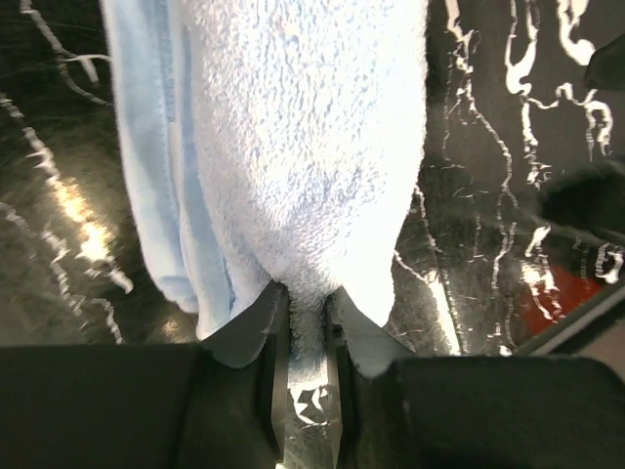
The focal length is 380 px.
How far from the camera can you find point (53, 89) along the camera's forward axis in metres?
0.129

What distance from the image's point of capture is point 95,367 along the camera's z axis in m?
0.033

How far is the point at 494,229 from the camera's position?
0.223m

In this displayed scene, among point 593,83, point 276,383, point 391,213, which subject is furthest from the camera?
point 593,83

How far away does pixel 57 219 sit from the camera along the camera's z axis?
0.461 ft

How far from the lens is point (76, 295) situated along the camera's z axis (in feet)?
0.495

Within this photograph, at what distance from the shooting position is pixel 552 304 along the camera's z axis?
0.266 meters

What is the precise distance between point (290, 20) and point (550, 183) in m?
0.201

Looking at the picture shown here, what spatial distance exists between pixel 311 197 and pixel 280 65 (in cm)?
3.6

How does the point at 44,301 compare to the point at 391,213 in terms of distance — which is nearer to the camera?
the point at 391,213

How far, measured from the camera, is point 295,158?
0.107 m

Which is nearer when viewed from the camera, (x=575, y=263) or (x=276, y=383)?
(x=276, y=383)

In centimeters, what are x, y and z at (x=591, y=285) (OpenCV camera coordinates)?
(20.3, 3.5, 27.6)

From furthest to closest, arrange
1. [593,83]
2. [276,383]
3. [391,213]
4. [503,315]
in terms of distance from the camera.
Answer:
1. [503,315]
2. [593,83]
3. [391,213]
4. [276,383]

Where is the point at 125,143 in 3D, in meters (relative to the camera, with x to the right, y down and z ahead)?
(-0.070, -0.035, 0.140)

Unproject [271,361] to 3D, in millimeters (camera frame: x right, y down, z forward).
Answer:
(-9, 26, 79)

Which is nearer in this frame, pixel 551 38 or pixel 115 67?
pixel 115 67

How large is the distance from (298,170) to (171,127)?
0.194 ft

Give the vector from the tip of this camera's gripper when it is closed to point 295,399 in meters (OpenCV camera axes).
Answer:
(-0.008, 0.069, 0.058)

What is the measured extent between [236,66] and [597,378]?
102 millimetres

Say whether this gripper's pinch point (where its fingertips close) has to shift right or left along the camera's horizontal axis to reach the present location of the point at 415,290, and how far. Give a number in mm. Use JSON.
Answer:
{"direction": "right", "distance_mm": 59}

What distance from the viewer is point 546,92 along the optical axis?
206 mm

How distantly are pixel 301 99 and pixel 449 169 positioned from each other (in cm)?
12.2

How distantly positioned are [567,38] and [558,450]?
9.51 inches

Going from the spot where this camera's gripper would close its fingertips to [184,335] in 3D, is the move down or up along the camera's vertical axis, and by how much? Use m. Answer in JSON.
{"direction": "down", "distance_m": 0.025}

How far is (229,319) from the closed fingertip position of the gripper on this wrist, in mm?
35

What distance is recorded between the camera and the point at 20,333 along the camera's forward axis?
14.8 centimetres
